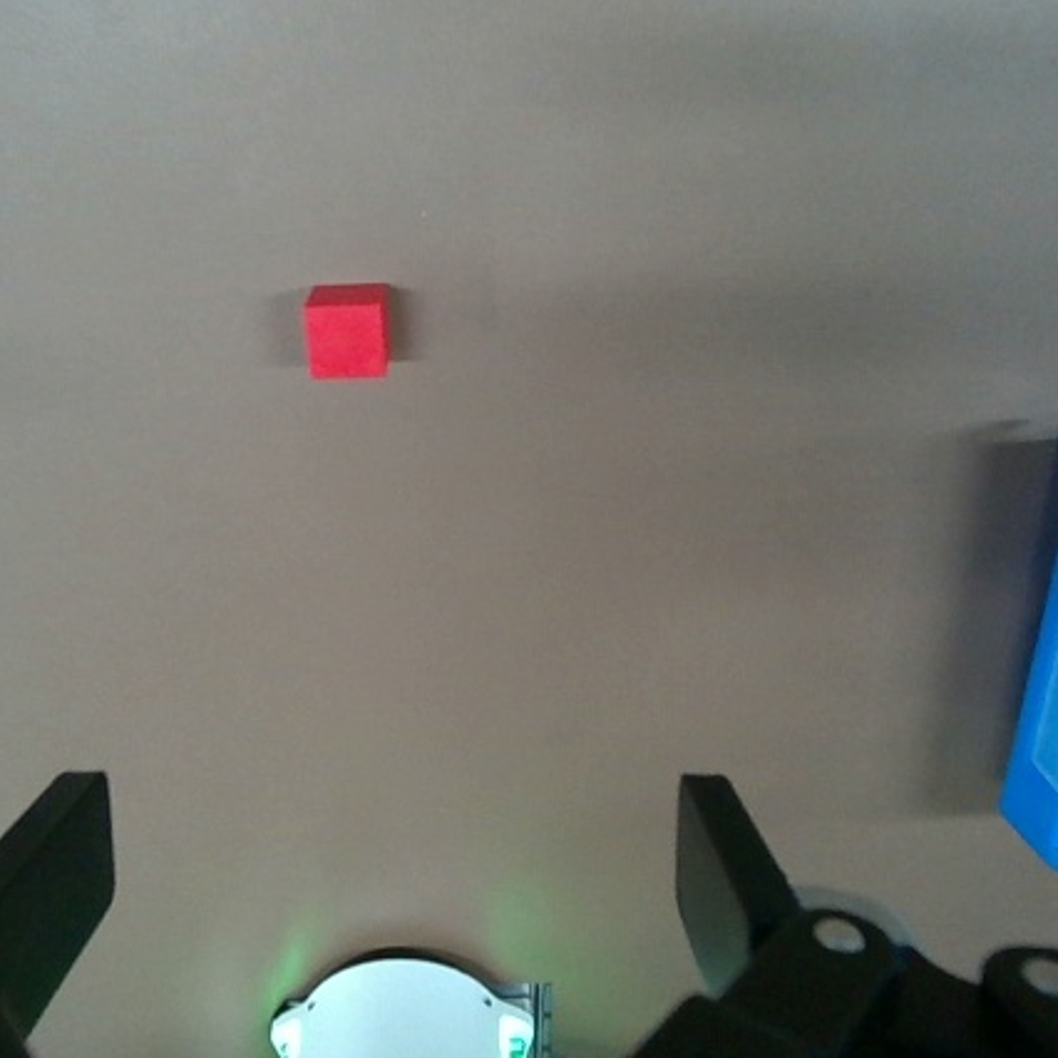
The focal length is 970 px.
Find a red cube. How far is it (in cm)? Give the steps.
Pixel: (346, 314)
Endpoints: (347, 286), (347, 376)
Apparent span = 376 − 286 = 90 px
Actual span ≈ 4.1 cm
Depth = focal length × actual span / apparent span = 970 × 4.1 / 90 = 44.2 cm
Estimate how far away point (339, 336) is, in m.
0.434
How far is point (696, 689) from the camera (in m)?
0.557
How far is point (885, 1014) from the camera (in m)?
0.095
